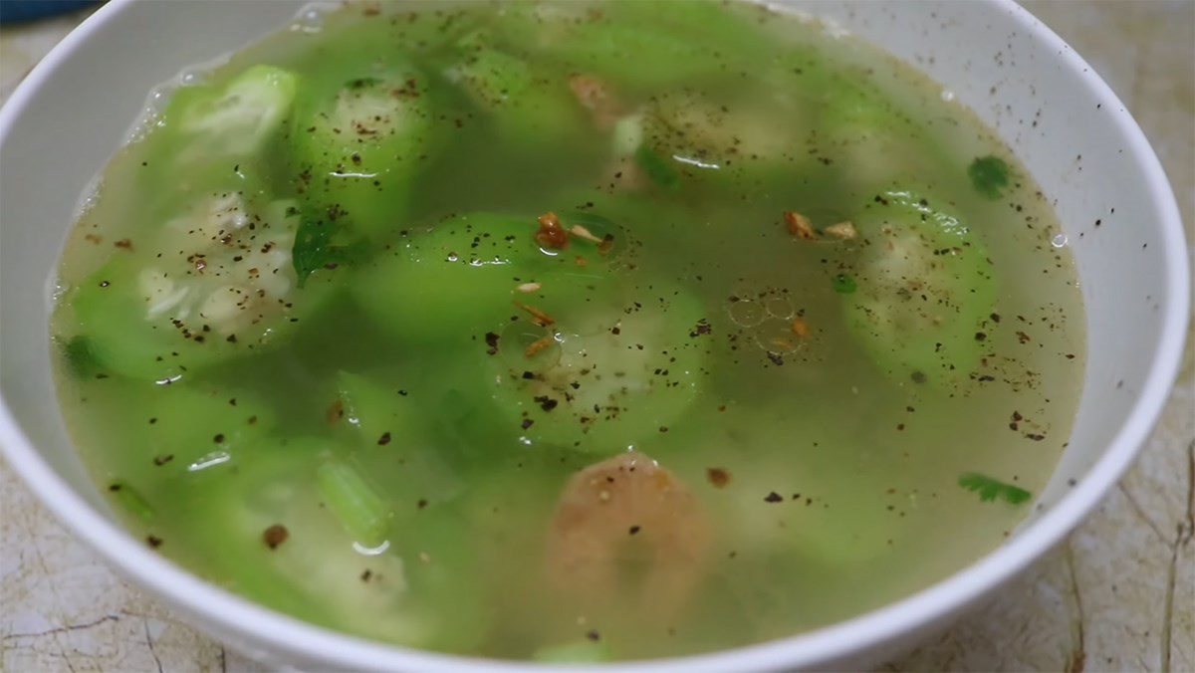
I want to know how far the cilantro leaf near column 321, row 244 is from the camera. Give it in inches. No need to be exact.
The cilantro leaf near column 321, row 244 is at a depth of 11 inches.
The green gourd piece near column 198, row 288 is how far from the camera? Give it in inches. No need to be exact.
The image puts the green gourd piece near column 198, row 288 at a depth of 10 inches.
Given pixel column 941, row 45 and the sliced green gourd near column 336, row 555, return the one closer to the camera.
Comparing pixel column 941, row 45 and the sliced green gourd near column 336, row 555, the smaller distance from the camera belongs to the sliced green gourd near column 336, row 555.
Are the camera and pixel column 949, row 5 separated by more than 8 inches? (Y/N)
Y
Find the depth of pixel column 305, row 340. Give it in inches. No need to be exact.
The z-distance from the camera to pixel column 305, row 340 is 10 inches.
Is pixel column 143, row 78 less than 6 inches out from the lens? (Y/N)
N
